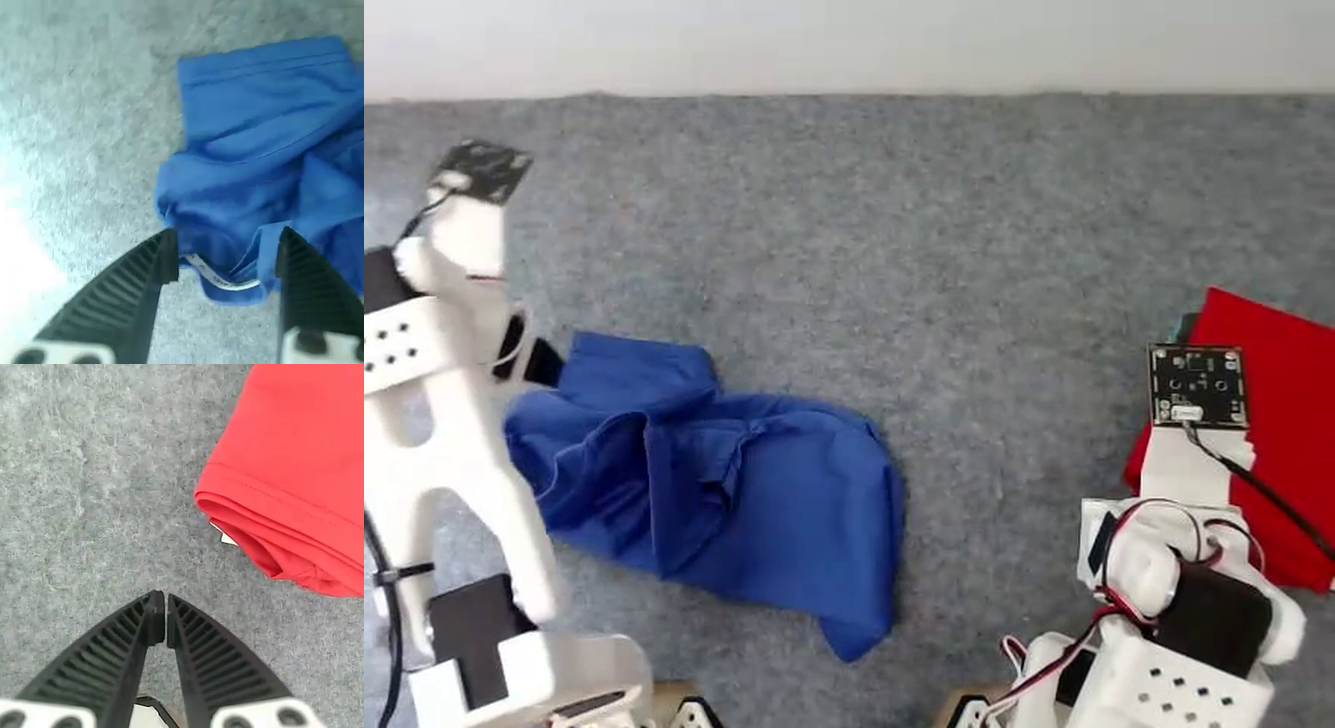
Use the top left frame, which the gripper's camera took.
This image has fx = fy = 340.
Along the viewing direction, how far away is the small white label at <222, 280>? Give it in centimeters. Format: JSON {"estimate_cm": 23.5}
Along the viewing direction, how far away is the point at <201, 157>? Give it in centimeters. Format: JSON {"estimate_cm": 22.1}
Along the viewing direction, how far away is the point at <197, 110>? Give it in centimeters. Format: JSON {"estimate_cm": 23.5}
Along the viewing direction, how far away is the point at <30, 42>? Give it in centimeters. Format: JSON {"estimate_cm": 25.5}
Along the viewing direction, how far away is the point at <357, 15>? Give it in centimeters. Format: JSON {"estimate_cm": 21.1}
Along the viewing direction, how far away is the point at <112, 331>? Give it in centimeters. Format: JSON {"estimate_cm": 8.3}
